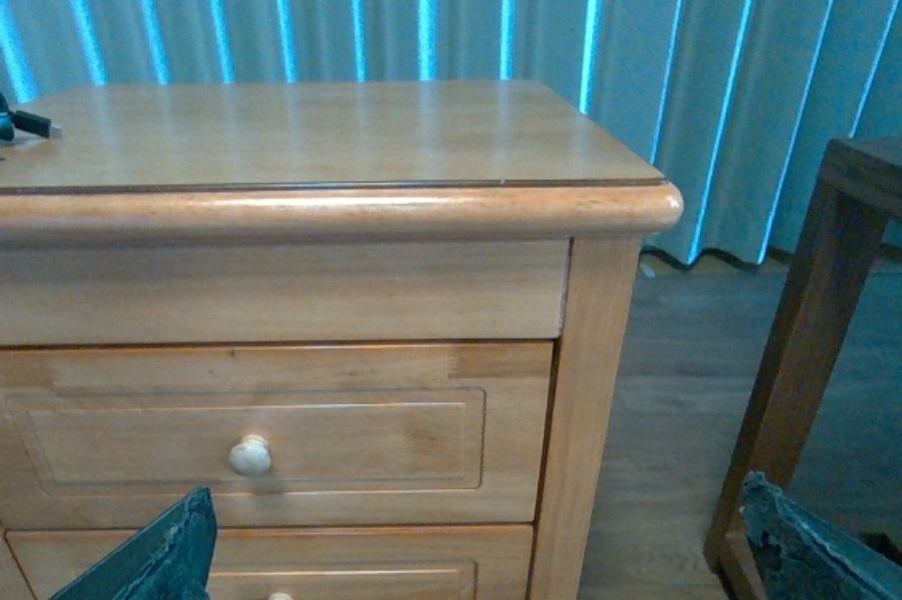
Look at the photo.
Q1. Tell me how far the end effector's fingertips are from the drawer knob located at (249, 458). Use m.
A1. 0.308 m, roughly.

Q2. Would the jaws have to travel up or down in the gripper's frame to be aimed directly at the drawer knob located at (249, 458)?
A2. It's down in the gripper's frame.

